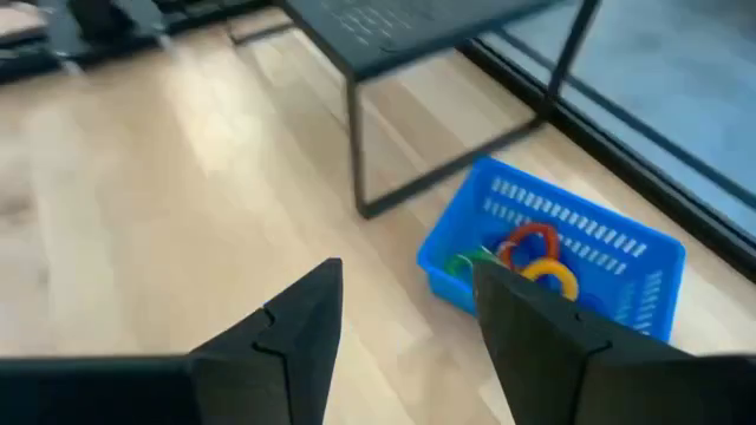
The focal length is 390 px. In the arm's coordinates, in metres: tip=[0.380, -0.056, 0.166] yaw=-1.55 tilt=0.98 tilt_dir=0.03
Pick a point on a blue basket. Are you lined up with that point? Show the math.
Blue basket: pixel (626, 259)
Where the gripper would land, going straight down: (396, 395)
Error right in the picture ≈ 0.176 m
Error up in the picture ≈ 0.089 m
Picture right, in the arm's axes = (cos(yaw), sin(yaw)) = (cos(-1.55), sin(-1.55)) = (0.021, -1.000)
Picture up, in the arm's axes = (-sin(yaw), cos(yaw)) = (1.000, 0.021)
Move = error right × picture right + error up × picture up = 0.176 × (0.021, -1.000) + 0.089 × (1.000, 0.021) = (0.093, -0.174) m
New position = tip + move = (0.380, -0.056) + (0.093, -0.174) = (0.473, -0.230) m
Distance to move = √(0.093² + (-0.174)²) = 0.197 m
Lined up (within 0.02 m)? 0.197 ≥ 0.02, so no
